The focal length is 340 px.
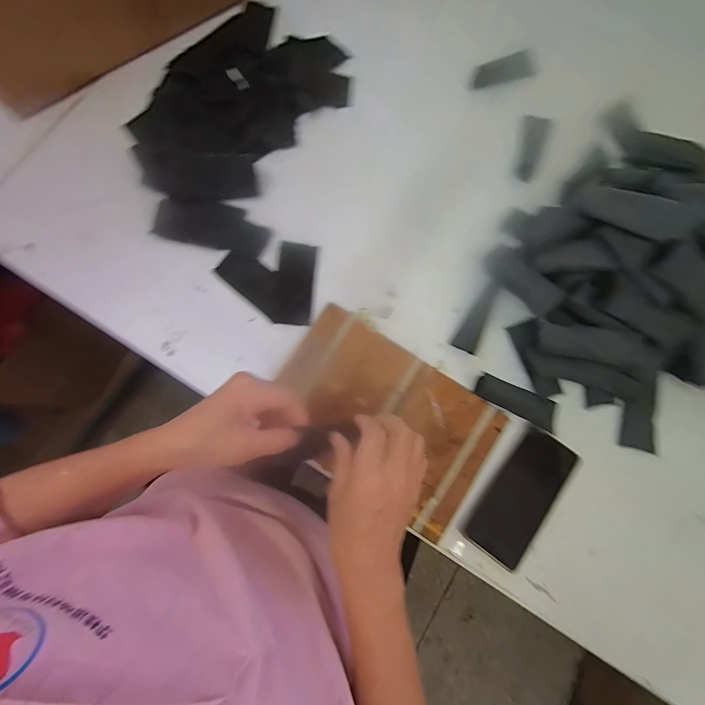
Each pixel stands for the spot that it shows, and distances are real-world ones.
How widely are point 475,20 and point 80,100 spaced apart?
707 mm

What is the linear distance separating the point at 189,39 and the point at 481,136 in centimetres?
48.4

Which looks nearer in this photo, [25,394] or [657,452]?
[657,452]

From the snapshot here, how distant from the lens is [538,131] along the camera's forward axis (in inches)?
20.25

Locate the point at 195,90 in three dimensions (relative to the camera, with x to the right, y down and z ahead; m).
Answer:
(-0.210, -0.352, 0.459)

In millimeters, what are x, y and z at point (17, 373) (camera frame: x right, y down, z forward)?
(-812, 50, 830)

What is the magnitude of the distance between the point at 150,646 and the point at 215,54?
693mm

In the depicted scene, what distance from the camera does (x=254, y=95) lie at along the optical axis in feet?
1.589

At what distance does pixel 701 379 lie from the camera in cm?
40.5

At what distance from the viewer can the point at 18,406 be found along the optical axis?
34.83 inches

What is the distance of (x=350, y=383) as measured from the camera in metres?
0.432

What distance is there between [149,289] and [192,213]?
12.2 cm

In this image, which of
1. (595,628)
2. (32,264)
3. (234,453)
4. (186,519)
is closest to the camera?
(234,453)

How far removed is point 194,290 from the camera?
18.29 inches

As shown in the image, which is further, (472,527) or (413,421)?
(472,527)

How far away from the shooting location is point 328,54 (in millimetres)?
541

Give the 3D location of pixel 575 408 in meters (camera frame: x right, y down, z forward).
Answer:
(0.285, 0.071, 0.438)

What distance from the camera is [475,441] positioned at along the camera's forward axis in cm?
42.3

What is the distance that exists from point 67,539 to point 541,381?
1.588 feet

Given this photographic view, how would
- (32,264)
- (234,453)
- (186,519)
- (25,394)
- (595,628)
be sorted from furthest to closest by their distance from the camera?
(25,394) → (32,264) → (595,628) → (186,519) → (234,453)

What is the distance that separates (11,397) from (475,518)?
1104 millimetres

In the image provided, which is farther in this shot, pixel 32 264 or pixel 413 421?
pixel 32 264

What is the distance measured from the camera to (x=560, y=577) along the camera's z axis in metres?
0.409
